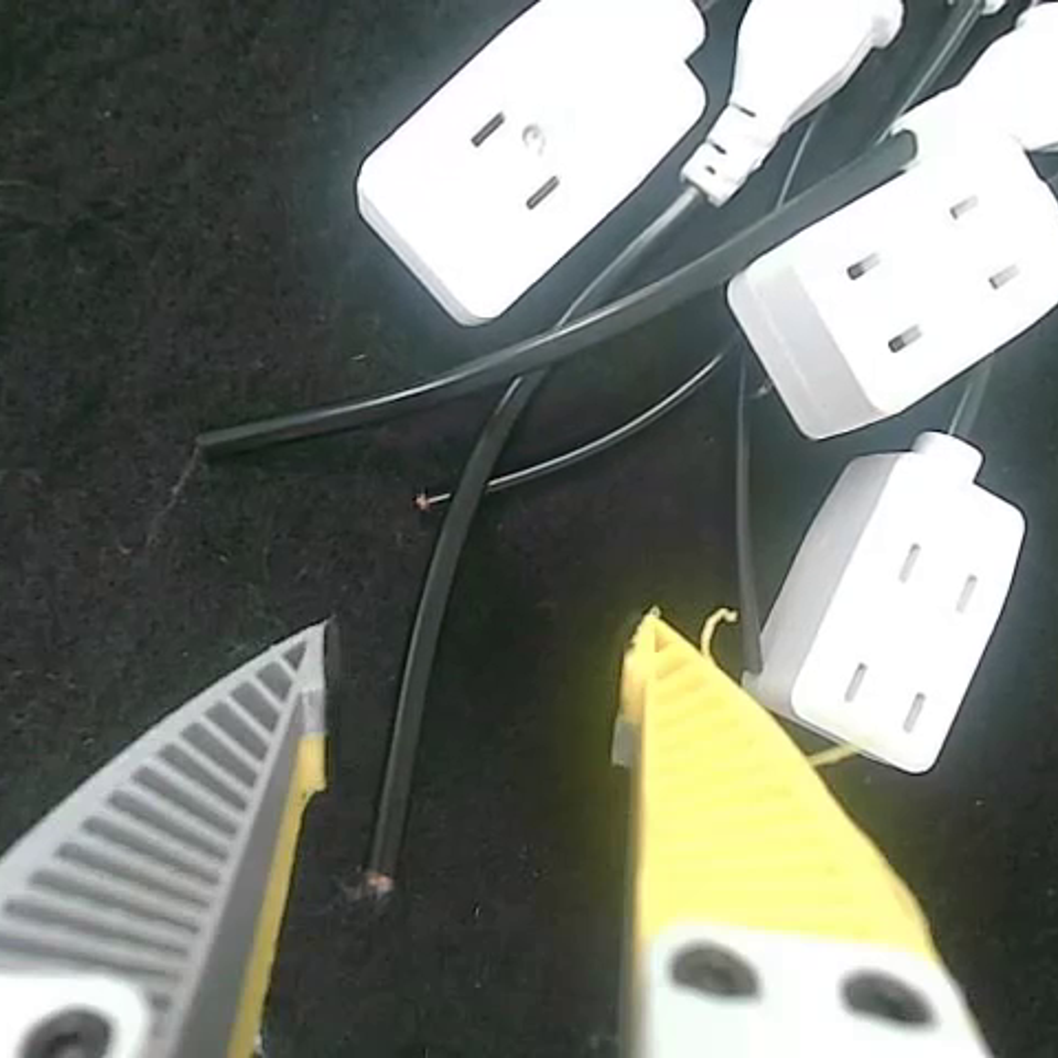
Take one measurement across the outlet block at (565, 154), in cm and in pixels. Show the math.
True size ≈ 2.9 cm
Opposite edges: (474, 58), (616, 209)
Size in the image = sqrt((616 - 474)^2 + (209 - 58)^2) = 207 px
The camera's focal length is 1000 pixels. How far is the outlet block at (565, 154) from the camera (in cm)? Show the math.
Depth = focal length * true size / size in the image = 1000 * 2.9 / 207 = 14.0 cm
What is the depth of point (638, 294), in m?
0.16
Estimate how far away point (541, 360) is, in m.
0.16
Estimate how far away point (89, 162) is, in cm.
15.6
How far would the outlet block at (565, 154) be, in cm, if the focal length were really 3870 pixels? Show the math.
Depth = focal length * true size / size in the image = 3870 * 2.9 / 207 = 54.2 cm
